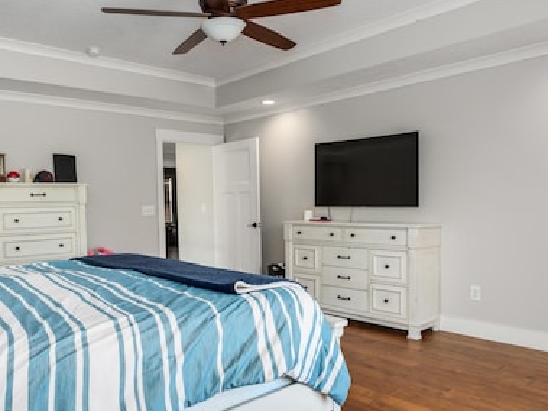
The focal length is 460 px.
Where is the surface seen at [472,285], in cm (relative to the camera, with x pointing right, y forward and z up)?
(156, 378, -63)

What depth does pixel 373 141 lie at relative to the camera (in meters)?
4.21

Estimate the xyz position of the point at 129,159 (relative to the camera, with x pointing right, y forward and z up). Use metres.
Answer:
(-1.55, 4.77, 0.49)

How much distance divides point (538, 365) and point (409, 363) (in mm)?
815

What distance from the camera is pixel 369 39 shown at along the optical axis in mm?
3523

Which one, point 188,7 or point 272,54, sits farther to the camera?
point 272,54

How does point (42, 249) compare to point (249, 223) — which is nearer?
point (42, 249)

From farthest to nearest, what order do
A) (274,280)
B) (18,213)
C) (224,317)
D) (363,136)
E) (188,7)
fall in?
(363,136) > (18,213) > (188,7) > (274,280) > (224,317)

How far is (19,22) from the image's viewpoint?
309 centimetres

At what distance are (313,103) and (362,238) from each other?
5.23ft

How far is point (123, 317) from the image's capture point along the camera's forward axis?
61.9 inches

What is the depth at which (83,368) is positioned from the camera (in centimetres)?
136

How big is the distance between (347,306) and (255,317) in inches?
96.1

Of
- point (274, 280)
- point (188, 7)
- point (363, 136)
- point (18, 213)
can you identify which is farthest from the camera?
point (363, 136)

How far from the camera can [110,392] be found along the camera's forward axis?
140cm

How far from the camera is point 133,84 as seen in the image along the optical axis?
4.24m

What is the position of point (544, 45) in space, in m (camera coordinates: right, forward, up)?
(1.87, 3.27, 1.12)

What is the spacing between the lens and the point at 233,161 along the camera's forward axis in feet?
17.1

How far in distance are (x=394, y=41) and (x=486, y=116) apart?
947 mm

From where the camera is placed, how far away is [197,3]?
2901 millimetres

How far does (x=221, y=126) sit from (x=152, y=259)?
3205mm

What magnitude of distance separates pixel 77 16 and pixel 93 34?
1.12 feet
